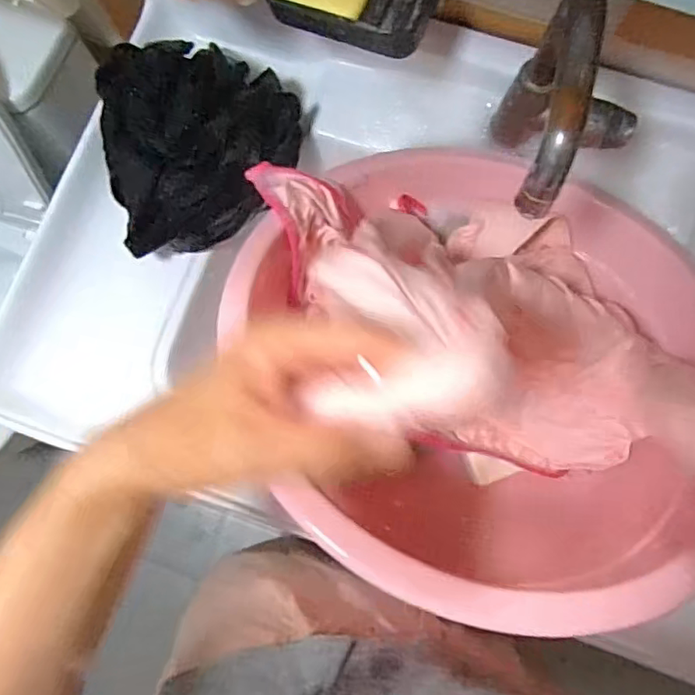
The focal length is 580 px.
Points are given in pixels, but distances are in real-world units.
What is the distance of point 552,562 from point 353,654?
19.4 centimetres

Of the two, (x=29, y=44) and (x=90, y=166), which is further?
(x=29, y=44)

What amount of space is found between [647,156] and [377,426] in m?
0.455

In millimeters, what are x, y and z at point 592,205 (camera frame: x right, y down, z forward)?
(238, -138, 553)

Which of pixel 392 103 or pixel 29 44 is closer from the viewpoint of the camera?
pixel 392 103

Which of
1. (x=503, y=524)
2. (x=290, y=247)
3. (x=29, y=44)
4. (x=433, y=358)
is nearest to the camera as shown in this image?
(x=433, y=358)

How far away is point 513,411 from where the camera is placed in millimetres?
550

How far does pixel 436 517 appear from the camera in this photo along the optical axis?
53.5 centimetres

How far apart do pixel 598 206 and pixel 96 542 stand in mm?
508

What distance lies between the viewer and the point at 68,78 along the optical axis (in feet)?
2.554

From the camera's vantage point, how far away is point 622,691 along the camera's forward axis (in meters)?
0.586

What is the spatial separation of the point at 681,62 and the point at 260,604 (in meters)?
0.587

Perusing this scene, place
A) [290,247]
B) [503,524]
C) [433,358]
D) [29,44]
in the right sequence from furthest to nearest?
[29,44] > [503,524] > [290,247] > [433,358]

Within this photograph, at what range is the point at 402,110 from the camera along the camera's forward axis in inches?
22.70

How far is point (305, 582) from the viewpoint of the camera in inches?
18.37

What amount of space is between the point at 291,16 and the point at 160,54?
129 mm

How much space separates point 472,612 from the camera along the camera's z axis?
1.168 feet

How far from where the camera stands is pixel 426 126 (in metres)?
0.577

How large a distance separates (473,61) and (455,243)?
0.176m

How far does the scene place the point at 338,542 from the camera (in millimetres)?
364

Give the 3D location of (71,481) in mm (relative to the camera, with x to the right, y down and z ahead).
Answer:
(-119, 57, 257)

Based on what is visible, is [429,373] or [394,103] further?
[394,103]

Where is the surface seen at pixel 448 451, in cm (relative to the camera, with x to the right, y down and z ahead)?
(9.3, 9.4, 53.8)
